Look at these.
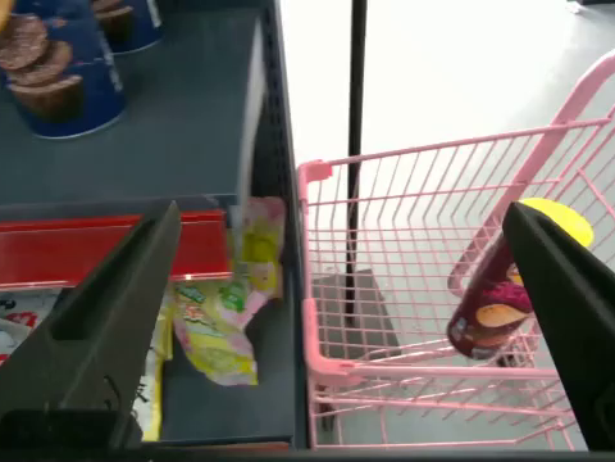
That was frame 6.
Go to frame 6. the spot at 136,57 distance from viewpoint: 34.4cm
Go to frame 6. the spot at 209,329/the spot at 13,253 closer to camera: the spot at 13,253
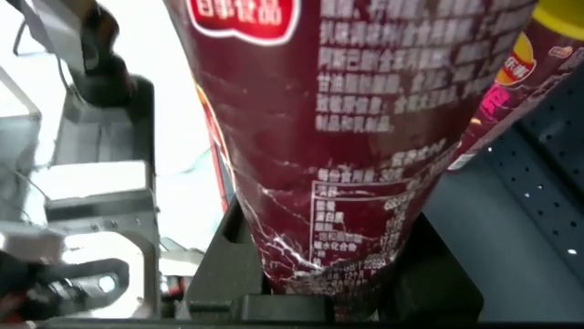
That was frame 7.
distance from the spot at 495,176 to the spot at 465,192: 5.8cm
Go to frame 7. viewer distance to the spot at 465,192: 37.2cm
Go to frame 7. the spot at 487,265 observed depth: 32.3cm
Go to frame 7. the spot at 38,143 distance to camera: 141.1cm
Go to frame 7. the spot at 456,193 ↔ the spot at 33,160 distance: 170.6cm
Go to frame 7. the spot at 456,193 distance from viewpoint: 36.9cm
